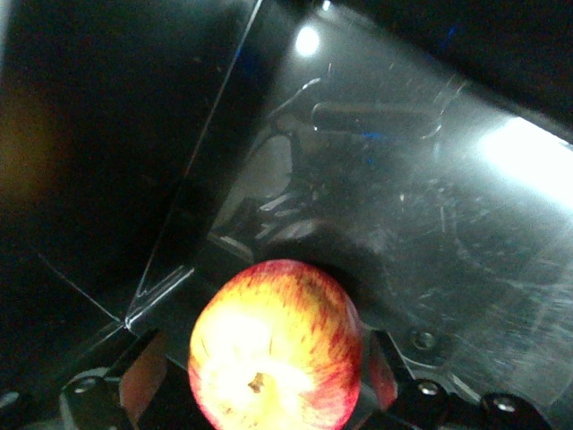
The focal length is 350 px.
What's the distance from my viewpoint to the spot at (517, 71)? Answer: Looks like 13.0 cm.
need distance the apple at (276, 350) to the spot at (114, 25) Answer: Somewhere around 11.3 cm.
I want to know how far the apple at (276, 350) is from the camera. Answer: Somewhere near 12.1 cm.
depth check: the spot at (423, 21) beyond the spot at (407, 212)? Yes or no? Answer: No
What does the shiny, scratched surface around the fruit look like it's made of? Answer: It looks like dark, glossy plastic, though it could be another smooth material.
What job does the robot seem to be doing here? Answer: It seems to be grasping an apple in a dark bin, either picking it up or putting it down.
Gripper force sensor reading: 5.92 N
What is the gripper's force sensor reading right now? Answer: The gripper's force sensor reads 5.92 N.
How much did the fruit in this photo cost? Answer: I can't tell what it cost from a photo.
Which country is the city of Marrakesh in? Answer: Morocco
